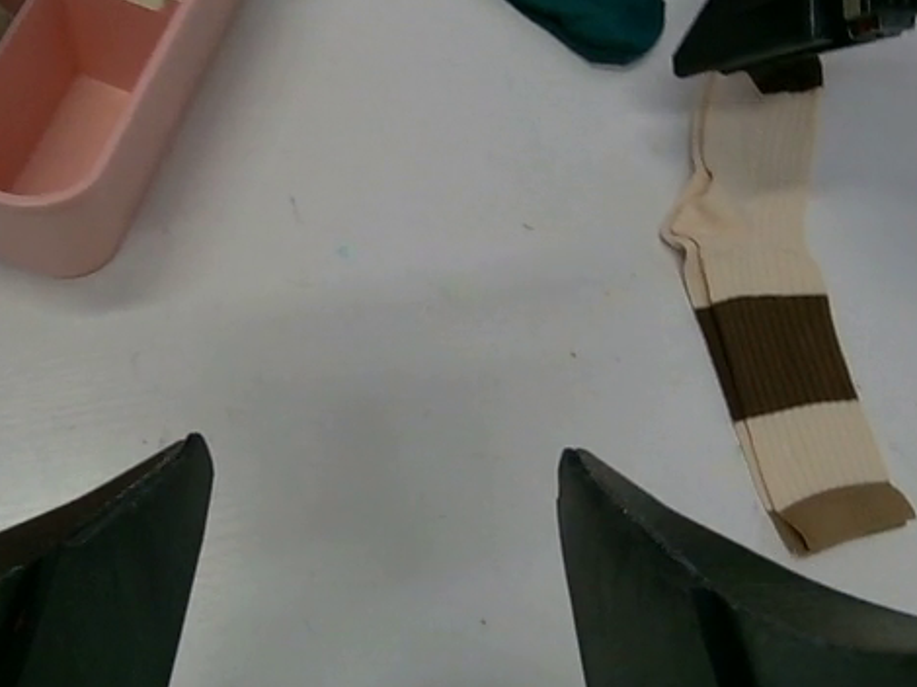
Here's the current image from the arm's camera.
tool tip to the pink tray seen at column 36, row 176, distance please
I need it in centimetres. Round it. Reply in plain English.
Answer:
Close to 29 cm.
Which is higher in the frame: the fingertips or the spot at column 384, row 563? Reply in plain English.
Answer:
The fingertips are higher in the frame.
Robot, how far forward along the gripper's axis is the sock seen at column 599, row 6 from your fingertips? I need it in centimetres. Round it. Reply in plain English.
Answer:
I'd say 39 cm.
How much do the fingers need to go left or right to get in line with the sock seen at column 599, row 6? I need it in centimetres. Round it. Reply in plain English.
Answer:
Just about 12 cm to the right.
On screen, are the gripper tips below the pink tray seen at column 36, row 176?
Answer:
Yes.
